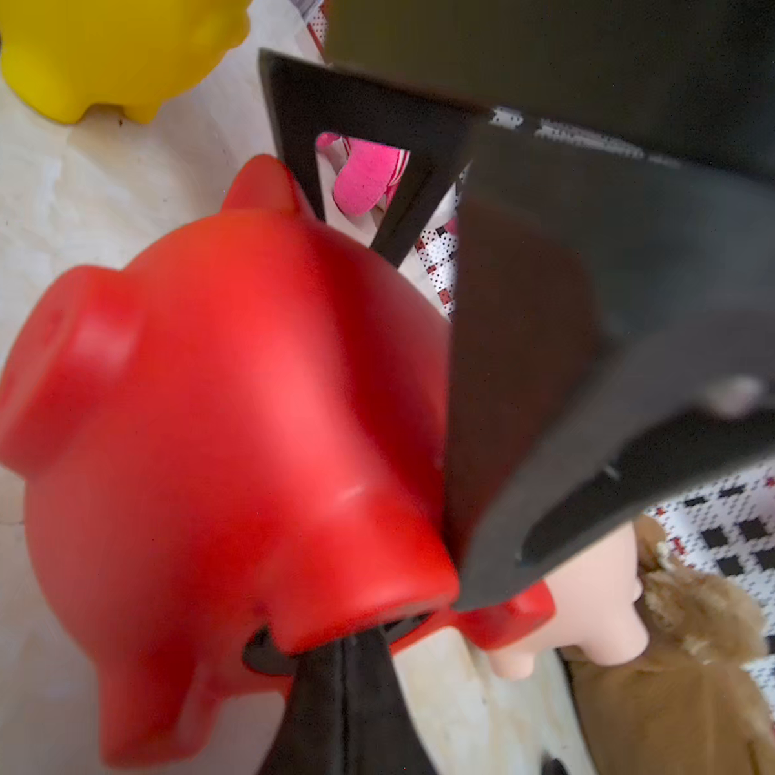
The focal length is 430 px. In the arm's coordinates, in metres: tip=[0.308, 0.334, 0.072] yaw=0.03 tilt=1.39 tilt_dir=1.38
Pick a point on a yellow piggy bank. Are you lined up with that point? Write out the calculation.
Yellow piggy bank: at (86, 52)
Going straight down, the gripper lands at: (340, 628)
Error right in the image ≈ -0.118 m
Error up in the image ≈ 0.147 m
Image right, in the arm's axes = (cos(yaw), sin(yaw)) = (cos(0.03), sin(0.03)) = (1.000, 0.030)
Image up, in the arm's axes = (-sin(yaw), cos(yaw)) = (-0.030, 1.000)
Move = error right * image right + error up * image up = -0.118 * (1.000, 0.030) + 0.147 * (-0.030, 1.000) = (-0.122, 0.143) m
New position = tip + move = (0.308, 0.334) + (-0.122, 0.143) = (0.186, 0.477) m
Distance to move = sqrt((-0.122)^2 + 0.143^2) = 0.188 m
Lined up (within 0.02 m)? 0.188 >= 0.02, so no
